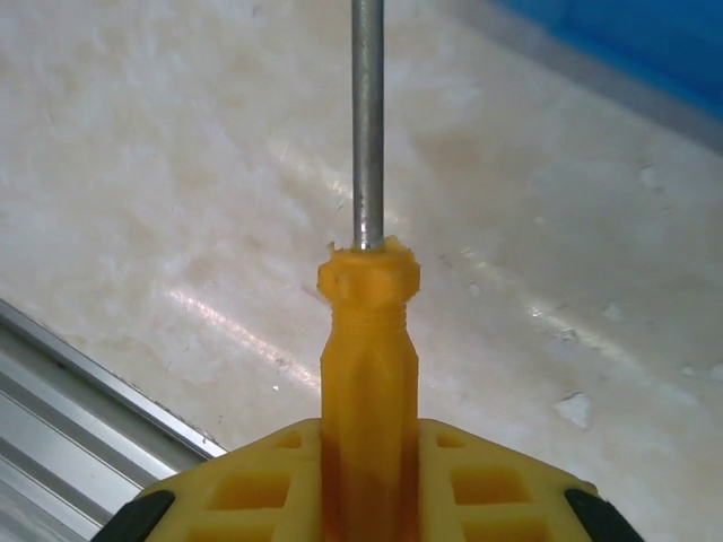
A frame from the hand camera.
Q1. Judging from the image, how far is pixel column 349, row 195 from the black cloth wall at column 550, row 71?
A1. I can't find the black cloth wall in this picture.

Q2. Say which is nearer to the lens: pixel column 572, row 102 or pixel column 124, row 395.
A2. pixel column 572, row 102

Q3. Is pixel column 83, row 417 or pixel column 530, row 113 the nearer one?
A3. pixel column 530, row 113

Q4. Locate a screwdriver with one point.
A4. column 368, row 340

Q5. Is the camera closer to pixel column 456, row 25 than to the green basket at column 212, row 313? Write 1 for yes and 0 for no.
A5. I don't see a green basket.

